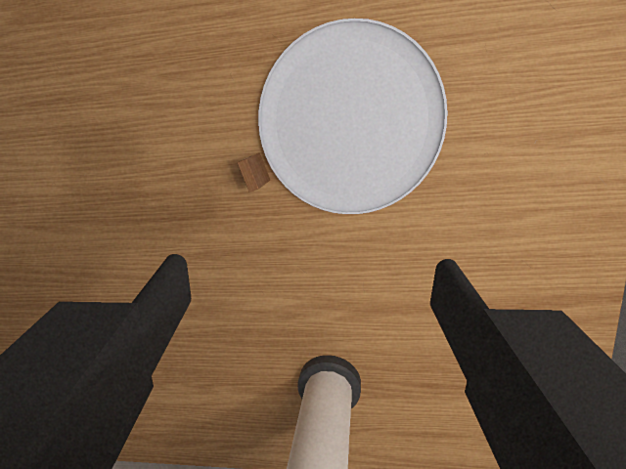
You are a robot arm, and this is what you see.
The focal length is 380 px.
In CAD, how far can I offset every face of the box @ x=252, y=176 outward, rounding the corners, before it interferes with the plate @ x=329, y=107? Approx. 1.0 centimeters
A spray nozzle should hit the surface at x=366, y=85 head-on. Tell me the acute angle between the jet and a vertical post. Approx. 0 deg
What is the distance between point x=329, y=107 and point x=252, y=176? Approx. 11.7 centimeters
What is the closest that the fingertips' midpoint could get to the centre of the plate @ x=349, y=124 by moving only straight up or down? Approx. 2.8 centimeters
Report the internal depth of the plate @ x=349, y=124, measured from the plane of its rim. Approx. 1.1 centimeters
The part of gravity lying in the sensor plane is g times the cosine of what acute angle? Approx. 69 deg
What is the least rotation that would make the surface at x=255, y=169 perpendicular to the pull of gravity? Approx. 89 deg
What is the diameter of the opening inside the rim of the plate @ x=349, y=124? Approx. 20.4 centimeters
